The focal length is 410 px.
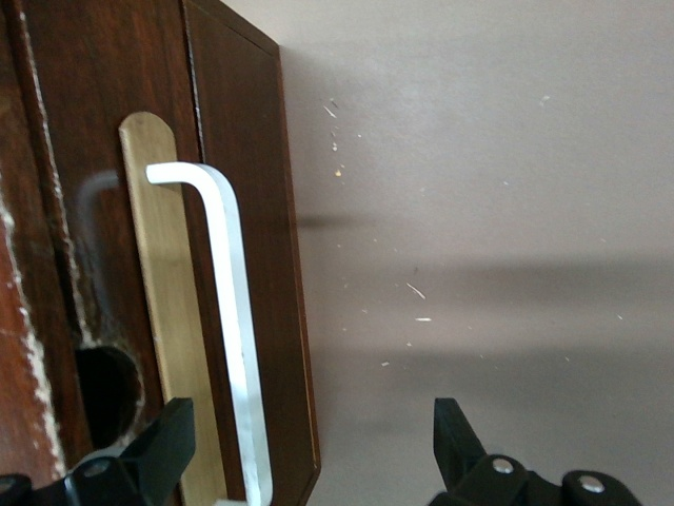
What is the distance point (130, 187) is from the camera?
152 mm

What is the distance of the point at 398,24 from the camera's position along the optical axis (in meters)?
0.270

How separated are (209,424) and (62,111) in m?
0.142

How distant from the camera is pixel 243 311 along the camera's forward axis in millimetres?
166

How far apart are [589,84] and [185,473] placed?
0.304 meters

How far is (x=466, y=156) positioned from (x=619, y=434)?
221 mm

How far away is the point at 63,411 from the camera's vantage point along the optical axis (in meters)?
0.127

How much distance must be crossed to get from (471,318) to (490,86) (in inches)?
6.21

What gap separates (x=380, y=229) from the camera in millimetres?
299

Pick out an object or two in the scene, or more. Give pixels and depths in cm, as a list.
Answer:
- narrow brass plate [169,317]: 16.7 cm

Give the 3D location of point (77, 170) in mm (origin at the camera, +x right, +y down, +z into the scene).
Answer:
(-85, -28, 131)

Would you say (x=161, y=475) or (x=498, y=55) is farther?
(x=498, y=55)

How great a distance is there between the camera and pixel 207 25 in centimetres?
20.7

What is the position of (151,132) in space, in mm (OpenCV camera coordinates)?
(-75, -50, 162)

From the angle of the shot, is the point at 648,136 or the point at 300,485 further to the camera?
the point at 300,485

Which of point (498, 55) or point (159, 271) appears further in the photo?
point (498, 55)

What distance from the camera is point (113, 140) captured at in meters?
0.146

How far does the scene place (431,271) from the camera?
295 mm
